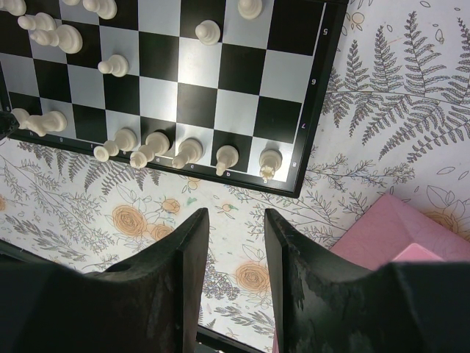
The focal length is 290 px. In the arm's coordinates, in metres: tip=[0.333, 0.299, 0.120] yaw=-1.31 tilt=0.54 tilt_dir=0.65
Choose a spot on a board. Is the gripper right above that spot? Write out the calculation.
Board: at (247, 92)
Going straight down, the gripper lands at: (260, 163)
Gap right in the picture ~ -0.010 m
Gap up in the picture ~ 0.054 m
Picture right, in the arm's axes = (cos(yaw), sin(yaw)) = (cos(-1.31), sin(-1.31)) = (0.258, -0.966)
Picture up, in the arm's axes = (-sin(yaw), cos(yaw)) = (0.966, 0.258)
Move = gap right * picture right + gap up * picture up = -0.010 * (0.258, -0.966) + 0.054 * (0.966, 0.258) = (0.050, 0.024) m
Goal = tip + move = (0.333, 0.299) + (0.050, 0.024) = (0.383, 0.323) m
Distance to move = sqrt(0.050**2 + 0.024**2) = 0.055 m
Lined up (within 0.02 m)? 0.055 >= 0.02, so no
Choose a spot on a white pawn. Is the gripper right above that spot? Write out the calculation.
White pawn: at (125, 141)
Going straight down, the gripper lands at: (260, 163)
Gap right in the picture ~ -0.112 m
Gap up in the picture ~ 0.015 m
Picture right, in the arm's axes = (cos(yaw), sin(yaw)) = (cos(-1.31), sin(-1.31)) = (0.258, -0.966)
Picture up, in the arm's axes = (-sin(yaw), cos(yaw)) = (0.966, 0.258)
Move = gap right * picture right + gap up * picture up = -0.112 * (0.258, -0.966) + 0.015 * (0.966, 0.258) = (-0.014, 0.112) m
Goal = tip + move = (0.333, 0.299) + (-0.014, 0.112) = (0.319, 0.411) m
Distance to move = sqrt((-0.014)**2 + 0.112**2) = 0.113 m
Lined up (within 0.02 m)? 0.113 >= 0.02, so no
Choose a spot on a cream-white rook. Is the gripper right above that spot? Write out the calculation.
Cream-white rook: at (66, 37)
Going straight down, the gripper lands at: (260, 163)
Gap right in the picture ~ -0.145 m
Gap up in the picture ~ 0.094 m
Picture right, in the arm's axes = (cos(yaw), sin(yaw)) = (cos(-1.31), sin(-1.31)) = (0.258, -0.966)
Picture up, in the arm's axes = (-sin(yaw), cos(yaw)) = (0.966, 0.258)
Move = gap right * picture right + gap up * picture up = -0.145 * (0.258, -0.966) + 0.094 * (0.966, 0.258) = (0.053, 0.164) m
Goal = tip + move = (0.333, 0.299) + (0.053, 0.164) = (0.386, 0.463) m
Distance to move = sqrt(0.053**2 + 0.164**2) = 0.172 m
Lined up (within 0.02 m)? 0.172 >= 0.02, so no
